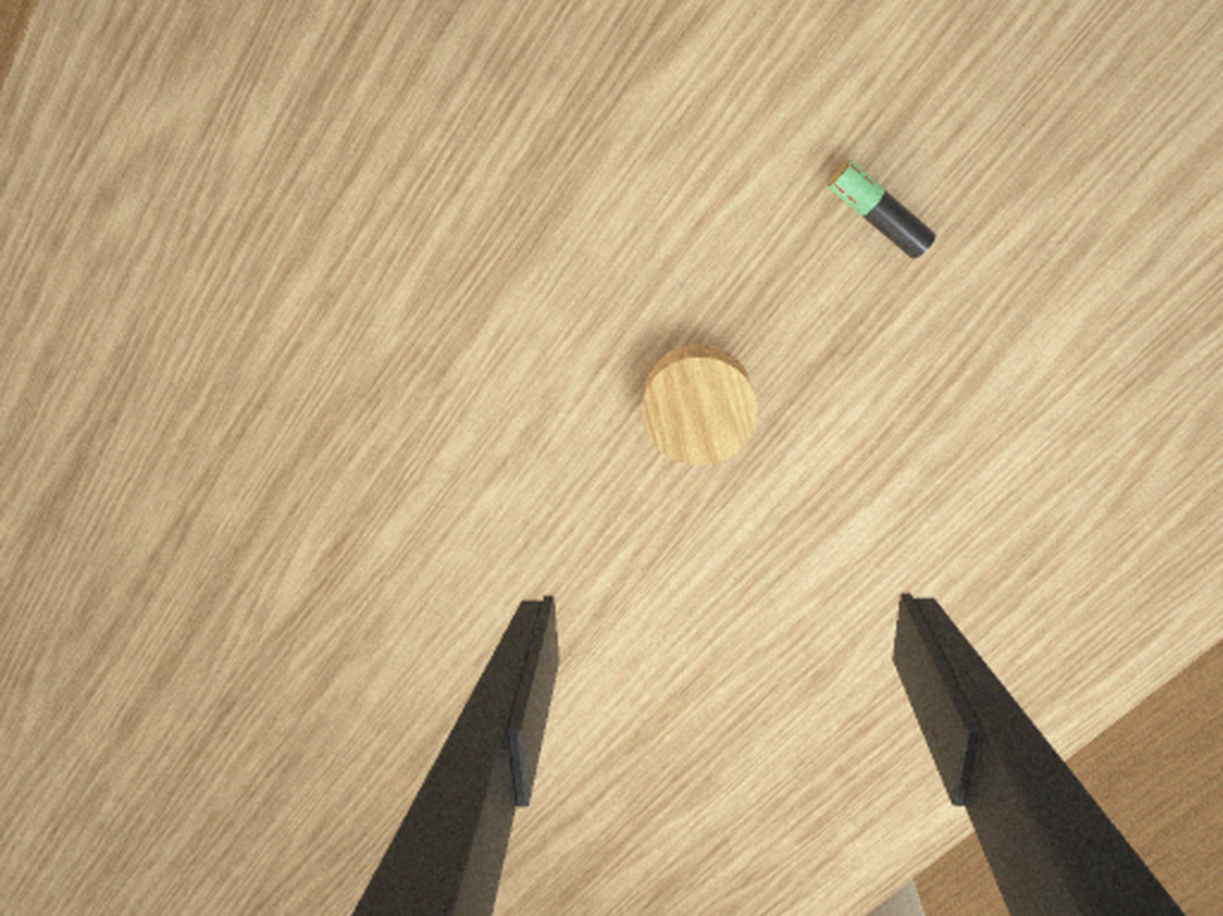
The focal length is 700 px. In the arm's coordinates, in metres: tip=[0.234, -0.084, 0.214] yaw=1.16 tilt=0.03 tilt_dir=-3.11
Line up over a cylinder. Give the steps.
Cylinder: pixel (699, 404)
Where the gripper would land: (701, 364)
Gap right in the image ≈ -0.001 m
Gap up in the image ≈ -0.019 m
Image right, in the arm's axes = (cos(yaw), sin(yaw)) = (cos(1.16), sin(1.16)) = (0.399, 0.917)
Image up, in the arm's axes = (-sin(yaw), cos(yaw)) = (-0.917, 0.399)
Move = gap right × image right + gap up × image up = -0.001 × (0.399, 0.917) + (-0.019) × (-0.917, 0.399) = (0.017, -0.008) m
Goal = tip + move = (0.234, -0.084) + (0.017, -0.008) = (0.251, -0.092) m
Distance to move = √(0.017² + (-0.008)²) = 0.019 m
Lined up to begin with (within 0.02 m)? 0.019 < 0.02, so yes
